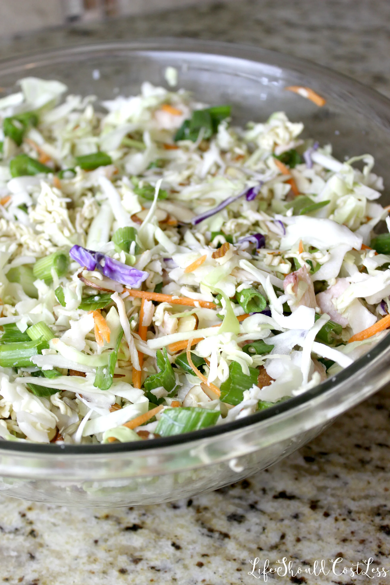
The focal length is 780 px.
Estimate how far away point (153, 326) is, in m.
0.397
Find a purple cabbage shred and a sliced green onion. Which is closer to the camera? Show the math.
Purple cabbage shred: pixel (108, 267), depth ~ 39.7 cm
Sliced green onion: pixel (185, 420), depth ~ 34.3 cm
Comparison: 34.3 < 39.7
Closer to the camera: sliced green onion
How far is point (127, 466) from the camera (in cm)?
30.6
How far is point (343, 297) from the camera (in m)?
0.388
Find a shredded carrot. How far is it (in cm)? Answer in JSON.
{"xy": [170, 299], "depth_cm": 39.0}
